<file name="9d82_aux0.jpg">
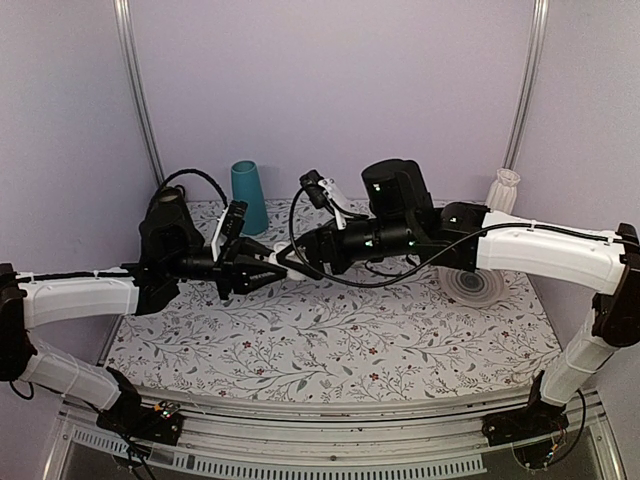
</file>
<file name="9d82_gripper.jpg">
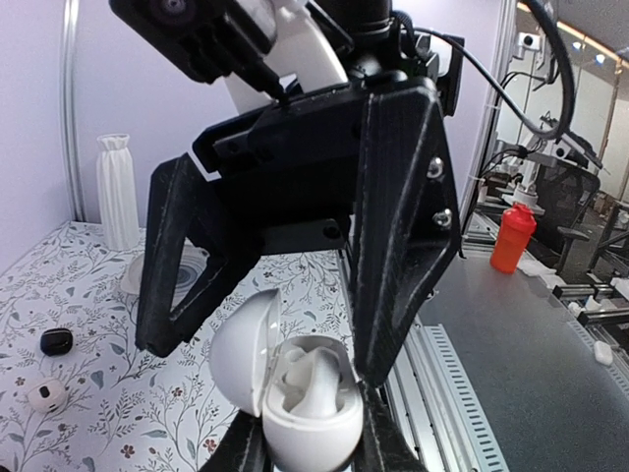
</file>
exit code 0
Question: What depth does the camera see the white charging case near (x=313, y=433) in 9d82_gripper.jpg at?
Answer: 0.059m

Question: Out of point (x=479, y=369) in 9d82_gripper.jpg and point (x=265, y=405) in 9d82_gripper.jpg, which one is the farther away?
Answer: point (x=479, y=369) in 9d82_gripper.jpg

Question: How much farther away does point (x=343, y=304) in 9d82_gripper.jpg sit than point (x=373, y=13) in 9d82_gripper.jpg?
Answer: 0.434m

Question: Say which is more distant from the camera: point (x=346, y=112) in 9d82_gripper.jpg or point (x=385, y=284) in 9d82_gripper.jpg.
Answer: point (x=346, y=112) in 9d82_gripper.jpg

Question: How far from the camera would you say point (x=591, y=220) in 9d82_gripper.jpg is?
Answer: 3.420m

